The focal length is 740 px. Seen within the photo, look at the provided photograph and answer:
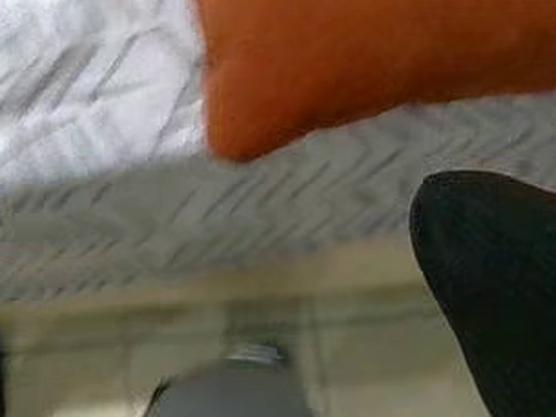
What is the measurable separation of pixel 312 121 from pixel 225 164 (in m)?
0.090

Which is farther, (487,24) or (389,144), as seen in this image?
(389,144)

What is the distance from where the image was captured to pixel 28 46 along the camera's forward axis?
1.077 feet

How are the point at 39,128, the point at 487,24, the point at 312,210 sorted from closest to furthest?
the point at 487,24
the point at 39,128
the point at 312,210

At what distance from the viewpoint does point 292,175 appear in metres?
0.383

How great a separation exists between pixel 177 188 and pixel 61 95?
7.7 centimetres

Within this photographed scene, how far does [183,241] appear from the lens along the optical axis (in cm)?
44.0

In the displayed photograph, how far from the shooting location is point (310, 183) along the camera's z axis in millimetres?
397

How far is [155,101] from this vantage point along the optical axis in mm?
328

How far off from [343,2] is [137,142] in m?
0.128

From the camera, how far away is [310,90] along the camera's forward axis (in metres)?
0.260

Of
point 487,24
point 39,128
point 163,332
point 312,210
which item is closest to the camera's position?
point 487,24

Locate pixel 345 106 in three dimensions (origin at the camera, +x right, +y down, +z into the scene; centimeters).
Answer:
(2.3, -3.6, 26.8)

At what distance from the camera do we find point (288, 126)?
10.81 inches

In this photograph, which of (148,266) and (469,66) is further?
(148,266)

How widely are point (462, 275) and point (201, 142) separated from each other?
24.6 centimetres

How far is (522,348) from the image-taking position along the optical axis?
3.33 inches

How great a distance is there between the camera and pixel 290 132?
277mm

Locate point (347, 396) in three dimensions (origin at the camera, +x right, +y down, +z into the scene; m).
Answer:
(0.063, 0.178, 0.742)

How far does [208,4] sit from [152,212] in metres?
0.151

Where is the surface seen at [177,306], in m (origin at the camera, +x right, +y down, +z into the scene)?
(-0.103, 0.100, 0.756)

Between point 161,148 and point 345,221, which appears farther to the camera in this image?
point 345,221
